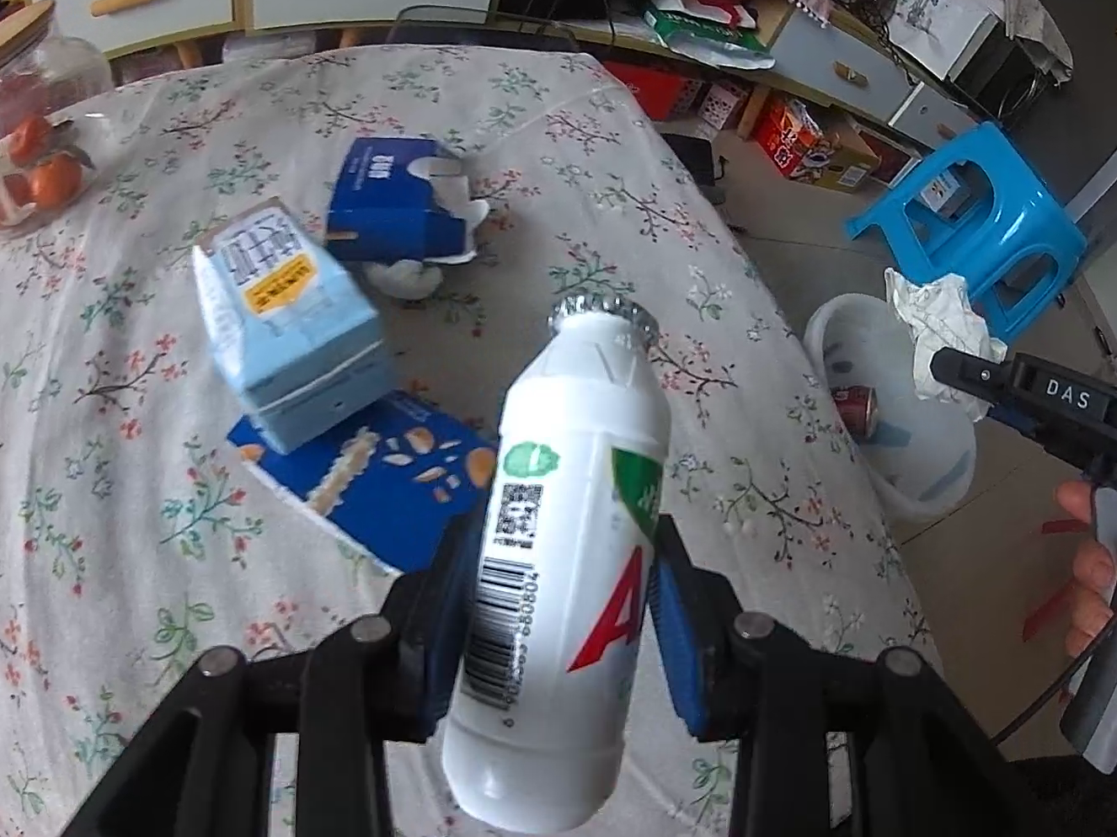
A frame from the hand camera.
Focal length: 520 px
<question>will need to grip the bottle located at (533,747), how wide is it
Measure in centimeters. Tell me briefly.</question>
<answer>Approximately 3.2 centimeters.</answer>
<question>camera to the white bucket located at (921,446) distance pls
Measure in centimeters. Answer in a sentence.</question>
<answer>I'd estimate 38.4 centimeters.</answer>
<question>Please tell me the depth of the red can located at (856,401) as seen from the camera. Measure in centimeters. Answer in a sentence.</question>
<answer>It's about 41.3 centimeters away.</answer>
